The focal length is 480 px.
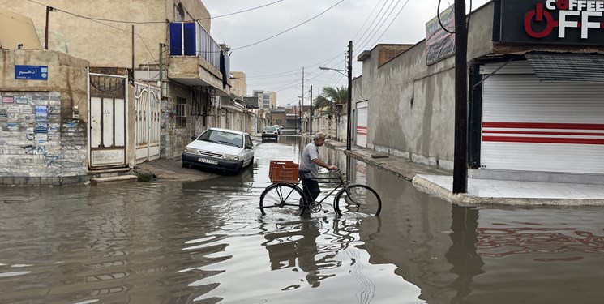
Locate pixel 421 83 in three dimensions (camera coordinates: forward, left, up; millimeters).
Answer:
(20266, -5022, 2884)

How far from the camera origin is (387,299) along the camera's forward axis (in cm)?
455

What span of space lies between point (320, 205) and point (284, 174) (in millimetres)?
866

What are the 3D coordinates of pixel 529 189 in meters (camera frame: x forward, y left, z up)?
(12.15, -5.70, -0.94)

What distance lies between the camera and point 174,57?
18.8 m

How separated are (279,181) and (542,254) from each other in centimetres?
435

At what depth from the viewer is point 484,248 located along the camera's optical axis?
257 inches

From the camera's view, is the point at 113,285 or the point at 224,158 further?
the point at 224,158

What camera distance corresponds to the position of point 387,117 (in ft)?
88.9

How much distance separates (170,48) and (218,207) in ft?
37.2

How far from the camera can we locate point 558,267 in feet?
18.5

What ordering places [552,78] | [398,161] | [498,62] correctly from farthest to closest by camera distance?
1. [398,161]
2. [498,62]
3. [552,78]

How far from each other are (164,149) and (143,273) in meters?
14.1

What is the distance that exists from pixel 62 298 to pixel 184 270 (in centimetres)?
129

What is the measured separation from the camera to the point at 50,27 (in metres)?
18.7

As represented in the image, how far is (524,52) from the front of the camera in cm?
1293

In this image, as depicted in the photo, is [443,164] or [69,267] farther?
[443,164]

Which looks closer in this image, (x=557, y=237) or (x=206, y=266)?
(x=206, y=266)

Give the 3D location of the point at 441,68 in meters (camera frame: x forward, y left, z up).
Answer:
(17.64, -5.08, 3.04)

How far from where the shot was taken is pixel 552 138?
1380 centimetres

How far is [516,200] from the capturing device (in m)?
10.5

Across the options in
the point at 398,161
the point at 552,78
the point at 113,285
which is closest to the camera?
the point at 113,285

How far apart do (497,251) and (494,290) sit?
1669 millimetres
